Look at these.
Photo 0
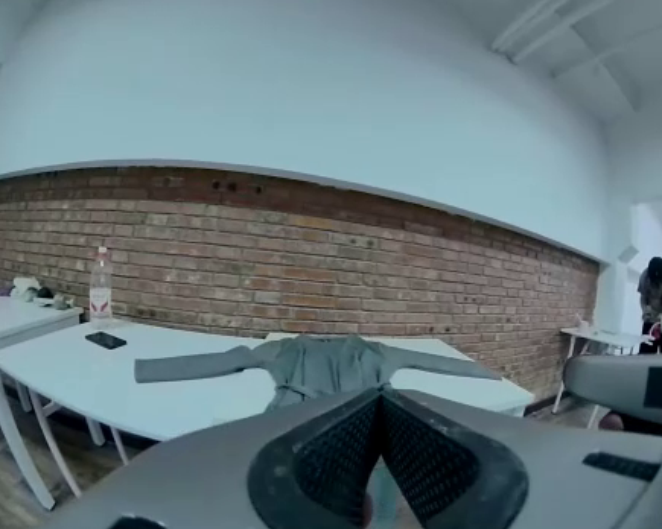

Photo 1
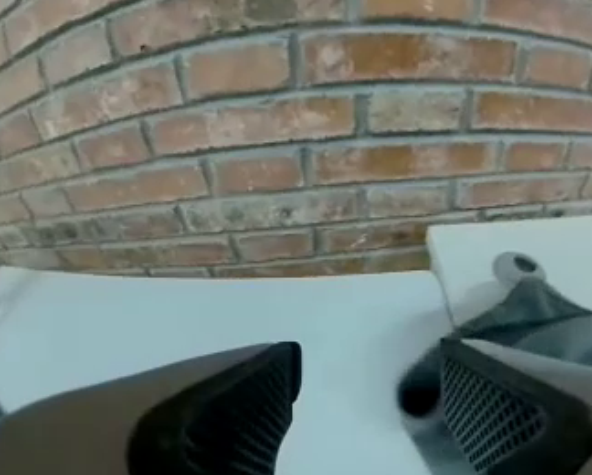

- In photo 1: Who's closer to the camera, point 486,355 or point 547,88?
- point 486,355
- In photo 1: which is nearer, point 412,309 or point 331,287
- point 412,309
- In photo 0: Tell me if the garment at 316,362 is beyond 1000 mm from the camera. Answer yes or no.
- no
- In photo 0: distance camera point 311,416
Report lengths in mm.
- ~75 mm
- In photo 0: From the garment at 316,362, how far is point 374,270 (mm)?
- ~549 mm
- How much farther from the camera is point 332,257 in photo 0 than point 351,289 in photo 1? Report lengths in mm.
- 750 mm
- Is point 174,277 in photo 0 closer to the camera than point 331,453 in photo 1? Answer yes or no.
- no
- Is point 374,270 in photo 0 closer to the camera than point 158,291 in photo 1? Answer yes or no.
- no
